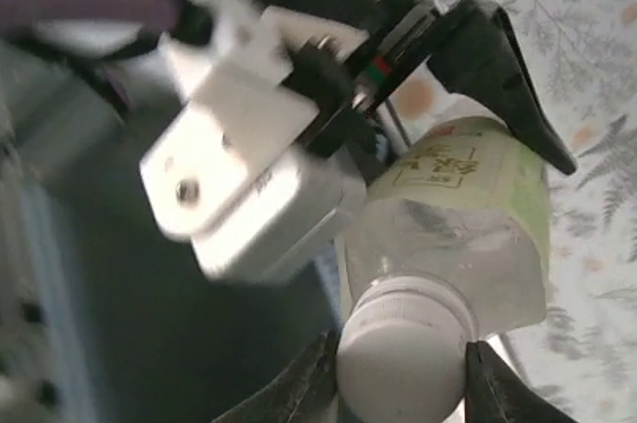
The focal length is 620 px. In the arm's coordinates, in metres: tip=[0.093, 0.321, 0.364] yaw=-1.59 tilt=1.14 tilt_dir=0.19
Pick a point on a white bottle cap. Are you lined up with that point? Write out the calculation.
White bottle cap: pixel (400, 360)
Going straight down, the gripper lands at: (403, 348)
Offset right in the picture ≈ 0.006 m
Offset up in the picture ≈ -0.004 m
Picture right, in the arm's axes = (cos(yaw), sin(yaw)) = (cos(-1.59), sin(-1.59)) = (-0.019, -1.000)
Picture up, in the arm's axes = (-sin(yaw), cos(yaw)) = (1.000, -0.019)
Move = offset right * picture right + offset up * picture up = 0.006 * (-0.019, -1.000) + (-0.004) * (1.000, -0.019) = (-0.004, -0.006) m
Goal = tip + move = (0.093, 0.321) + (-0.004, -0.006) = (0.089, 0.315) m
Length of the move = sqrt((-0.004)^2 + (-0.006)^2) = 0.007 m
Lined up (within 0.02 m)? 0.007 < 0.02, so yes
